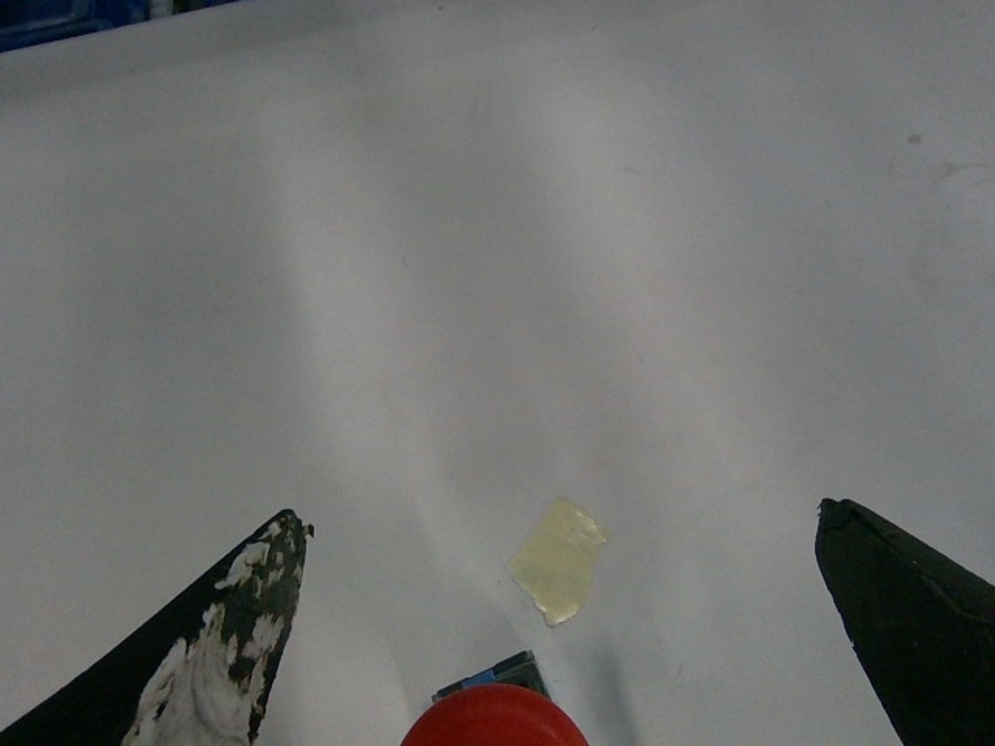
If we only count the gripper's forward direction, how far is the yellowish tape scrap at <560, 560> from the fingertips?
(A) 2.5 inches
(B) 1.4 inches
A

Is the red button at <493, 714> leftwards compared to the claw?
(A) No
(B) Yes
B

